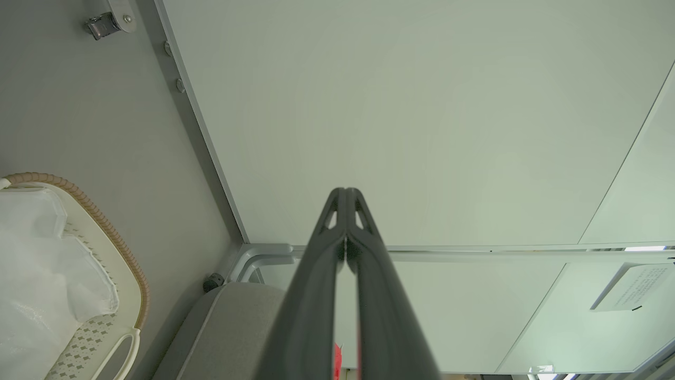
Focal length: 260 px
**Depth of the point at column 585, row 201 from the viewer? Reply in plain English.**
The camera sees the point at column 585, row 201 at a depth of 70.6 cm.

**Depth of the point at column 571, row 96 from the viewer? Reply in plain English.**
The camera sees the point at column 571, row 96 at a depth of 56.2 cm.

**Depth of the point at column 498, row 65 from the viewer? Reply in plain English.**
The camera sees the point at column 498, row 65 at a depth of 54.8 cm.

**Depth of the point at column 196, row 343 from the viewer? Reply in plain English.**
The camera sees the point at column 196, row 343 at a depth of 60.9 cm.

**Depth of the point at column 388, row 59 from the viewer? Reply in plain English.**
The camera sees the point at column 388, row 59 at a depth of 57.5 cm.

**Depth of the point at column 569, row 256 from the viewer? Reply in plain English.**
The camera sees the point at column 569, row 256 at a depth of 76.5 cm.

